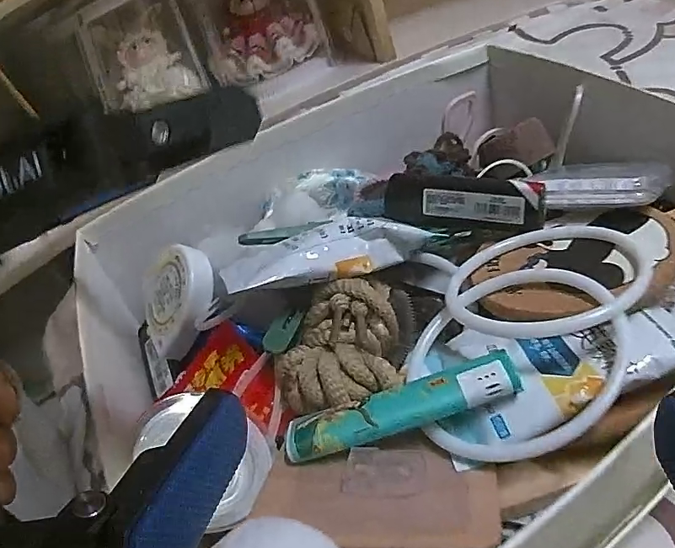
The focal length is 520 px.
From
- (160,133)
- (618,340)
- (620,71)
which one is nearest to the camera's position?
(160,133)

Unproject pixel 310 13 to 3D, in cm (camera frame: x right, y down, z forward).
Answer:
(-4.8, -33.6, 62.0)

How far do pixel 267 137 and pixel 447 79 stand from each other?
5.19 inches

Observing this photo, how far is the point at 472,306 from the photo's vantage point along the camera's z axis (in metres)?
0.203

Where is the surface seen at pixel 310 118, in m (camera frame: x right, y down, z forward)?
(-0.019, -0.095, 0.311)

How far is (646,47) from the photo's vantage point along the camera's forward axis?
534 mm

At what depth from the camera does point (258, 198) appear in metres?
0.321

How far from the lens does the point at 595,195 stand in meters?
0.215

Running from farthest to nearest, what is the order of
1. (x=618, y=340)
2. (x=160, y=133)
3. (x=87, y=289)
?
(x=87, y=289) → (x=618, y=340) → (x=160, y=133)

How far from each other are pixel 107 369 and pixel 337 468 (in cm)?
11.6

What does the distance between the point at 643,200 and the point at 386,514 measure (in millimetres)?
173

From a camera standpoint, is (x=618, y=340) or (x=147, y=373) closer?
(x=618, y=340)

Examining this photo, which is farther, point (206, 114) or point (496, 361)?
point (496, 361)

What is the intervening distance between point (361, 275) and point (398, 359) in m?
0.040

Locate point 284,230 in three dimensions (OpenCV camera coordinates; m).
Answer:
(-0.028, -0.022, 0.268)

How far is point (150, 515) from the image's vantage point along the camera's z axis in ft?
0.259

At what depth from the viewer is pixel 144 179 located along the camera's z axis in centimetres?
12.6

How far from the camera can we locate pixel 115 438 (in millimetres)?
173

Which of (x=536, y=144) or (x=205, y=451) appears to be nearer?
(x=205, y=451)

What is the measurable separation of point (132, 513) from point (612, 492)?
124 mm

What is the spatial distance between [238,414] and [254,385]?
103 millimetres

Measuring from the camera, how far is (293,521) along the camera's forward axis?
131 millimetres

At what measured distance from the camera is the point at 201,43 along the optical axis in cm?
61.0
